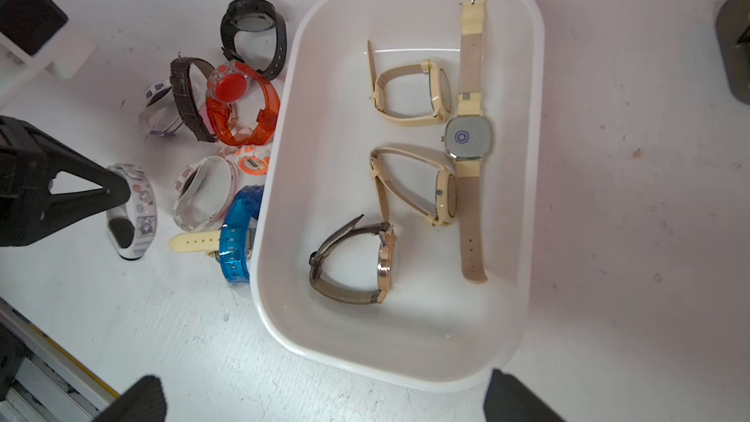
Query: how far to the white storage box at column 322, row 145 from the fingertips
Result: About 0.23 m.
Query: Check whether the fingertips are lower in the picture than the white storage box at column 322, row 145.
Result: Yes.
